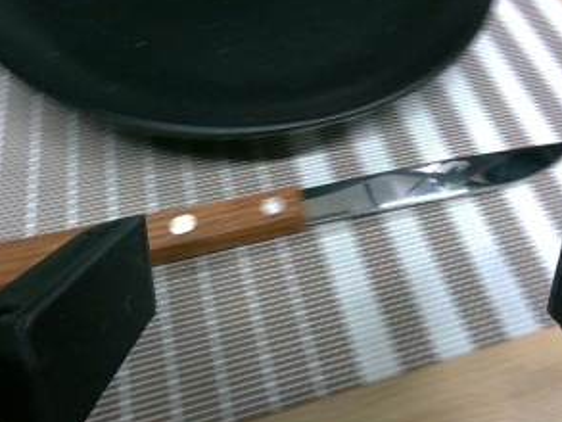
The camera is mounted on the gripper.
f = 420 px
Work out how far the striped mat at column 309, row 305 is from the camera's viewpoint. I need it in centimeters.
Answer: 12.4
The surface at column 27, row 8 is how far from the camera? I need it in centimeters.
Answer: 16.6
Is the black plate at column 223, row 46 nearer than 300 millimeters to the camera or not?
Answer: yes
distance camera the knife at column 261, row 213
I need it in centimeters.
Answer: 12.8
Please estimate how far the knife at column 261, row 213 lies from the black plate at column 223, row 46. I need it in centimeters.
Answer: 8.2
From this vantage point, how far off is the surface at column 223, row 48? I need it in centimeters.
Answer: 17.1
